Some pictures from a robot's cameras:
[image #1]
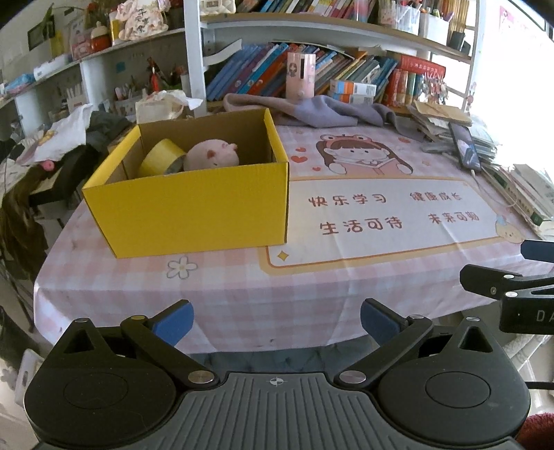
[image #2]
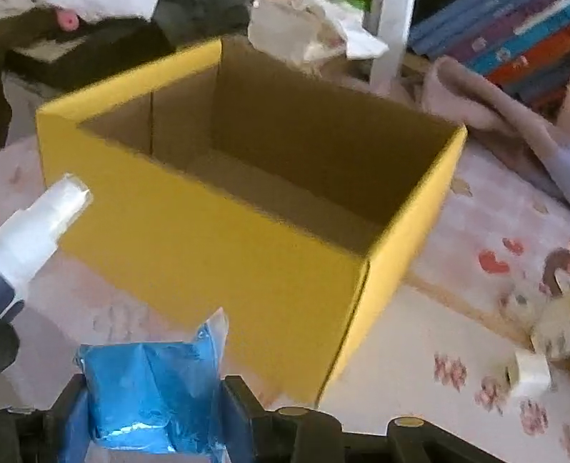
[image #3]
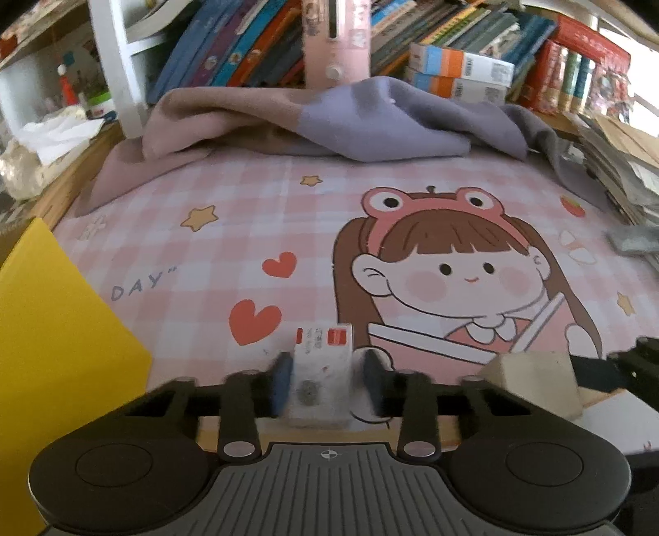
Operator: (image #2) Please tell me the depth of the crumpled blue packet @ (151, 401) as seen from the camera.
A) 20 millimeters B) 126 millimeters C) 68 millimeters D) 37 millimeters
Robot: B
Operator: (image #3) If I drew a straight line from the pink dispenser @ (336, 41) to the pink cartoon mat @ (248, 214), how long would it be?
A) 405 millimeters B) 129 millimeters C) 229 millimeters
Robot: C
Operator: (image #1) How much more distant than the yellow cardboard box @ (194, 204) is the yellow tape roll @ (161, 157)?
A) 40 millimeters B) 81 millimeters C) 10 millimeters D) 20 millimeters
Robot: B
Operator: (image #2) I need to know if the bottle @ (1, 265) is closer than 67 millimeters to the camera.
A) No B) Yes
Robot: A
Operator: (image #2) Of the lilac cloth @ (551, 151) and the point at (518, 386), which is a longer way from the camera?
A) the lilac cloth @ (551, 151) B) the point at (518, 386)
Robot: A
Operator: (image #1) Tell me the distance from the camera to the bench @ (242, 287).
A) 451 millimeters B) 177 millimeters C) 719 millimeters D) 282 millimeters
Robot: D
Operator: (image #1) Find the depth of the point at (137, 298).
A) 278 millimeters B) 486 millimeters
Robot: A
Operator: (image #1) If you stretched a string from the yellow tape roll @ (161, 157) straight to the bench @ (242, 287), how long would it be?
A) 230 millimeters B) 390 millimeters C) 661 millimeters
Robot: A
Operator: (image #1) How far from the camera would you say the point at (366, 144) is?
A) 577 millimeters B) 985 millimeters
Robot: A
